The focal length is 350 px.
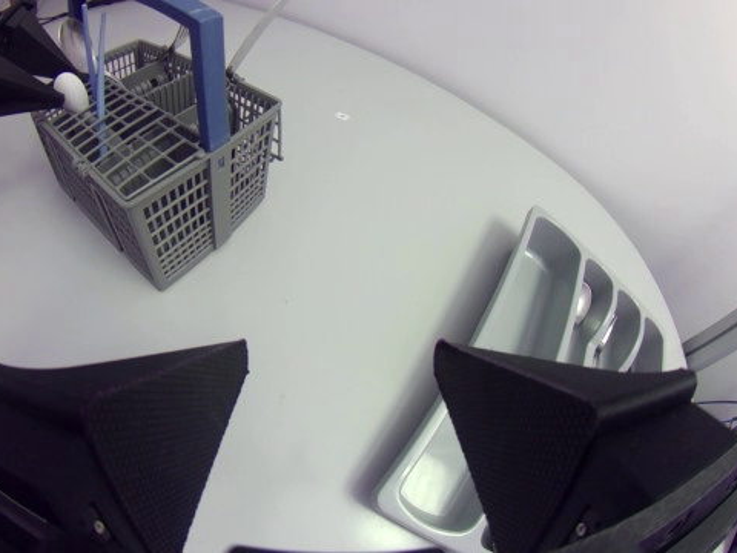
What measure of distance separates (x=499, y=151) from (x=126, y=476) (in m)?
0.608

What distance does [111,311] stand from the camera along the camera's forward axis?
233 mm

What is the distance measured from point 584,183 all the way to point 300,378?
2.193 ft

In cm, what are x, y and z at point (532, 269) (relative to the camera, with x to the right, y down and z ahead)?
(20.5, -0.7, 40.5)

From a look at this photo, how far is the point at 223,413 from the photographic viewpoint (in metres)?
0.086

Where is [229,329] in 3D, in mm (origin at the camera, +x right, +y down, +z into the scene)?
(-111, 44, 263)

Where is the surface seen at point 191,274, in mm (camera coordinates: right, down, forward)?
(-153, -1, 274)

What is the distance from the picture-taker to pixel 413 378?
290 mm

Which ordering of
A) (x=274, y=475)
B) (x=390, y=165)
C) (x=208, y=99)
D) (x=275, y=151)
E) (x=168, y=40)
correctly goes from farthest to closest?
1. (x=168, y=40)
2. (x=390, y=165)
3. (x=275, y=151)
4. (x=274, y=475)
5. (x=208, y=99)

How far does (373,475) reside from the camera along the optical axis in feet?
0.784

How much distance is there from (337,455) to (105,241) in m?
0.279

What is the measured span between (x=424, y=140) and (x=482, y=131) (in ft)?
0.497

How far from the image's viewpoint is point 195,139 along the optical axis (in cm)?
19.7

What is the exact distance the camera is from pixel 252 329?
27.0 centimetres

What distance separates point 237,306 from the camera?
10.83 inches

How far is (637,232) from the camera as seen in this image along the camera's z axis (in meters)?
0.605

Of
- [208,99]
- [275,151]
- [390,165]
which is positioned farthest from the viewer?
[390,165]

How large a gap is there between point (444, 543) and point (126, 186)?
1.054 ft

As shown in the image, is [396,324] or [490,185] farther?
[490,185]

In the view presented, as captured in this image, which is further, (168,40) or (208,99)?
(168,40)

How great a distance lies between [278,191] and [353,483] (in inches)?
11.25

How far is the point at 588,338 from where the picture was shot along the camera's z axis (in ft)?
1.143

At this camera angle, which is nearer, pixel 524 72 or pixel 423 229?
pixel 423 229
